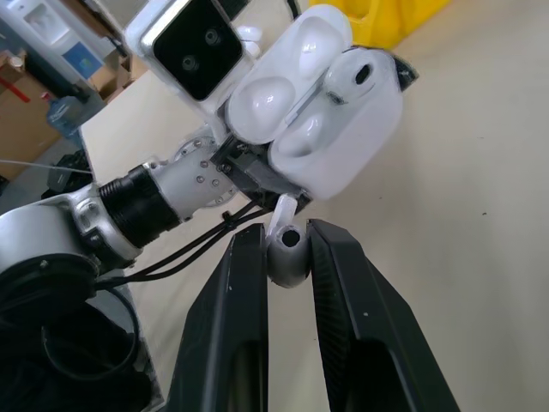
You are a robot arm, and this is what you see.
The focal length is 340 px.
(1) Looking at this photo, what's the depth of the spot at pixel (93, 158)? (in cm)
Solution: Looks like 59.0 centimetres.
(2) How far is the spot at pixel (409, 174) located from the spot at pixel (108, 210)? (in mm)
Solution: Roughly 223 millimetres.
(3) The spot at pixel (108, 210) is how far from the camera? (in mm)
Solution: 240 millimetres, roughly.
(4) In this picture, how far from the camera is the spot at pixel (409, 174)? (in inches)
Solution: Maybe 10.0 inches.
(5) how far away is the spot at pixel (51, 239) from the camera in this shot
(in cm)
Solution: Approximately 22.1 centimetres.
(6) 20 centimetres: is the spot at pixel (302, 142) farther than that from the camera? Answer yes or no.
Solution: No
